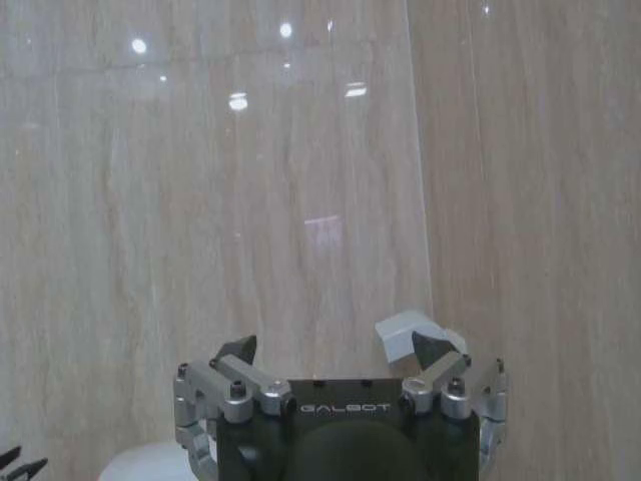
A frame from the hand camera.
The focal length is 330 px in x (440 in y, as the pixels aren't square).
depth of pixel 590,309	13 inches
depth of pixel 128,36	29 inches
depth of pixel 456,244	25 inches
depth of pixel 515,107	17 inches
